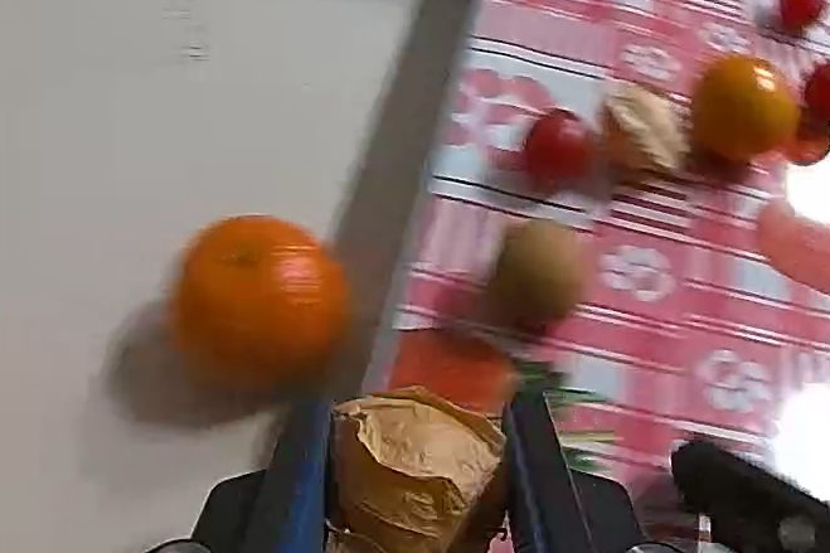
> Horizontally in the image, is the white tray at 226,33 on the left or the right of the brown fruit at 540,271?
left
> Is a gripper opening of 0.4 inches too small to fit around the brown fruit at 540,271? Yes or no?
Yes
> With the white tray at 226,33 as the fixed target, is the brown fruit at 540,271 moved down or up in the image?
up
